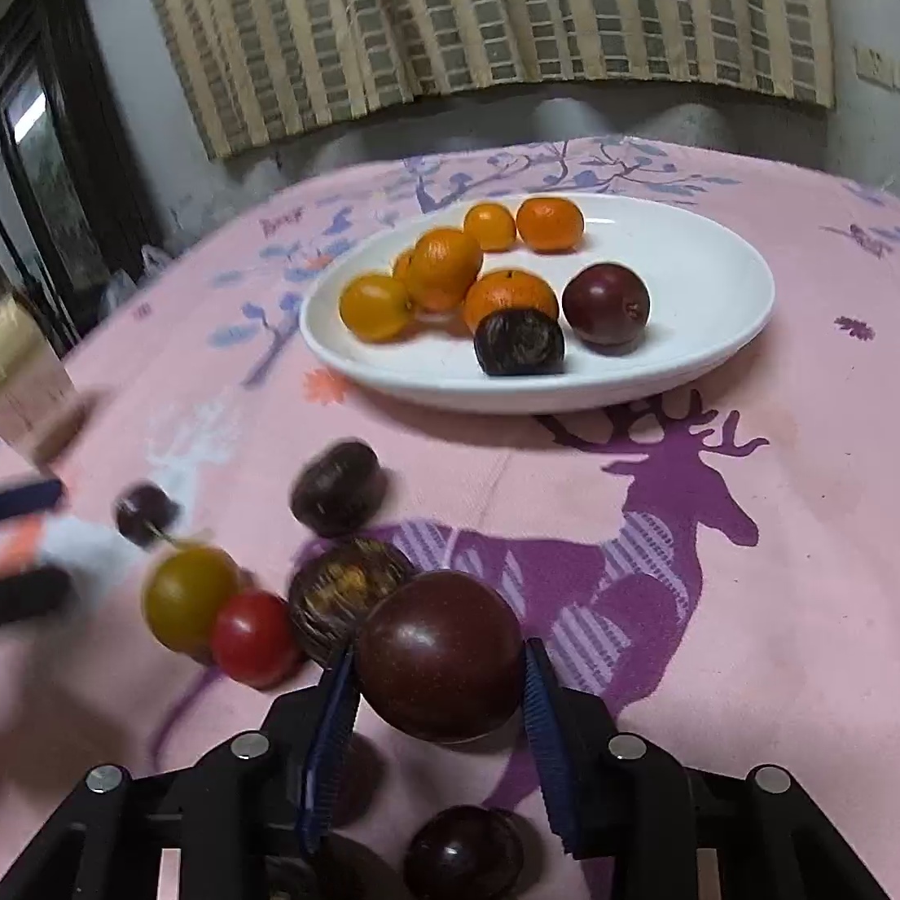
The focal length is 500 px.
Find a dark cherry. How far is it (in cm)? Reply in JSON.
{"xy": [439, 652], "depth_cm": 10.3}
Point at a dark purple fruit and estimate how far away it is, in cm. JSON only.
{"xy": [607, 299], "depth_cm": 18.9}
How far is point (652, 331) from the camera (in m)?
0.214
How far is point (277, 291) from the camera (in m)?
0.357
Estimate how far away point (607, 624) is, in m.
0.140
